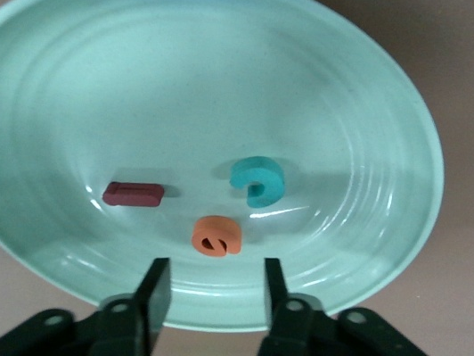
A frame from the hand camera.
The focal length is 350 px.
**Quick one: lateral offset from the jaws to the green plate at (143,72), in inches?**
1 inch left.

